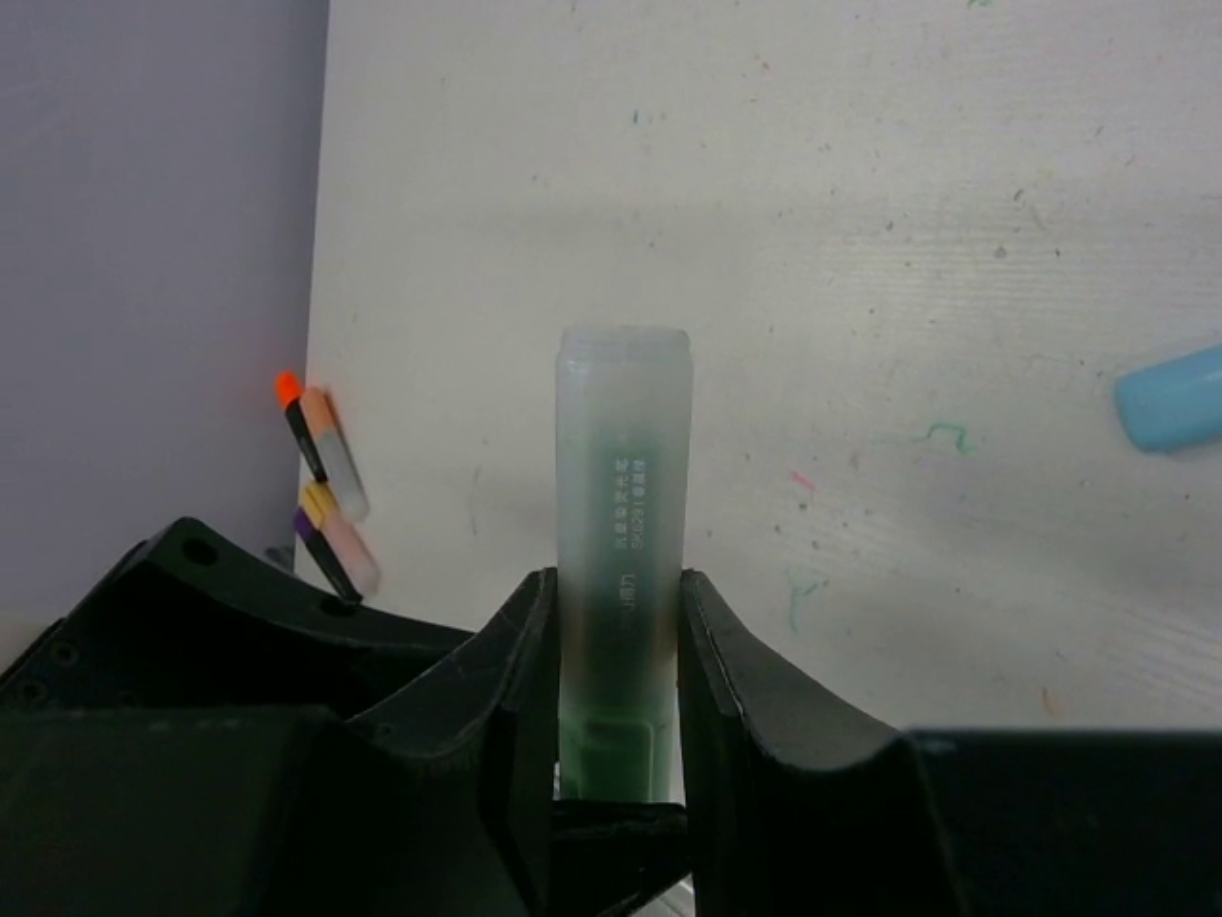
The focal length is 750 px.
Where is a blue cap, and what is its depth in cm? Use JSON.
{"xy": [1169, 402], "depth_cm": 20.2}
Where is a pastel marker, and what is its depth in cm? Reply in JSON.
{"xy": [319, 507], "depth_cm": 59.8}
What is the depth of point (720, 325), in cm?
32.9
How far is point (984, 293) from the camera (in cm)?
25.2
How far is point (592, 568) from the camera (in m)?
0.133
